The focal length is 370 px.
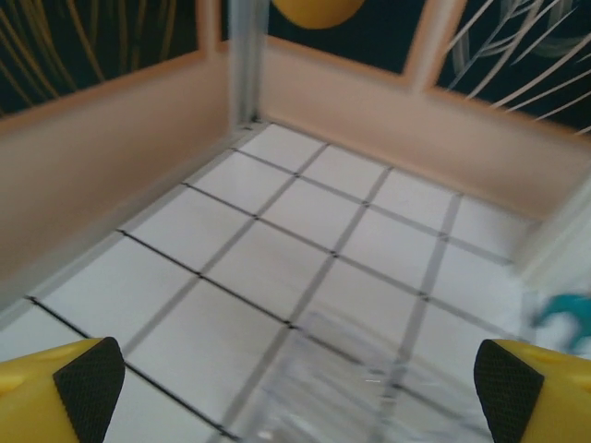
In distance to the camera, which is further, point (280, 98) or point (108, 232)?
point (280, 98)

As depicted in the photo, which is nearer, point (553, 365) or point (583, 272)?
point (553, 365)

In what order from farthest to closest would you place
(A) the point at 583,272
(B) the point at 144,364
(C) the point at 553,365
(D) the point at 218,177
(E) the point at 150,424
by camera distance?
(D) the point at 218,177 > (A) the point at 583,272 > (B) the point at 144,364 > (E) the point at 150,424 > (C) the point at 553,365

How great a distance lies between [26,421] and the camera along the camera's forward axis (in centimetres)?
6.3

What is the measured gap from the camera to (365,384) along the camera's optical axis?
29.3 cm

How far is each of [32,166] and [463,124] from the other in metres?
0.491

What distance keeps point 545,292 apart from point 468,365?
0.134m

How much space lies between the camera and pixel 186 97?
0.496 metres

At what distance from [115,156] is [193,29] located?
191 millimetres

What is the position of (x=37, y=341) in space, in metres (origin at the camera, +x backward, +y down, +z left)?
(-0.288, 0.094, 0.204)

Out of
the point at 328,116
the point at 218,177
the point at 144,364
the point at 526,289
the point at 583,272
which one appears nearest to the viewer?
the point at 144,364

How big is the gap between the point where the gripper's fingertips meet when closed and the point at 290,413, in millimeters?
207

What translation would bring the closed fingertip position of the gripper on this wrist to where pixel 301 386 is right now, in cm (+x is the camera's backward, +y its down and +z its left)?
(-19.3, 9.4, -0.5)

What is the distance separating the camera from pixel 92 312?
311 millimetres

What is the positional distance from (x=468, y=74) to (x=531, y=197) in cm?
18.5

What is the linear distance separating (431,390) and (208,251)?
241mm

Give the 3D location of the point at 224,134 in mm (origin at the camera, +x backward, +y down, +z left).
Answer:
(-600, -147, 113)

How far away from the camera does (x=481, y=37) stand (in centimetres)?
41.4

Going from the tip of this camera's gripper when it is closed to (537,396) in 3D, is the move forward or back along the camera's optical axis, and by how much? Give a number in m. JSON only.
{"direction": "back", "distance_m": 0.023}

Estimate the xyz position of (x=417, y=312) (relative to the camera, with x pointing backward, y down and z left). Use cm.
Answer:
(-34.9, 8.5, -11.9)

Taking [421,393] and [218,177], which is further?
[218,177]

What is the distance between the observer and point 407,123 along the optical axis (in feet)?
1.669

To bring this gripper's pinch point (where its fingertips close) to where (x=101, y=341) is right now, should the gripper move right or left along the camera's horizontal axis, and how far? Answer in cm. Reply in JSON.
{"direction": "left", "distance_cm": 4.7}

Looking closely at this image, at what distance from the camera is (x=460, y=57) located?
0.436m

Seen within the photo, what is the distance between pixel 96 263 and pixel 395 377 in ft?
0.958

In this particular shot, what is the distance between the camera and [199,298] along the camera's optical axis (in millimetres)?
334

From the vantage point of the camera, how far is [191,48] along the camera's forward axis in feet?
1.546
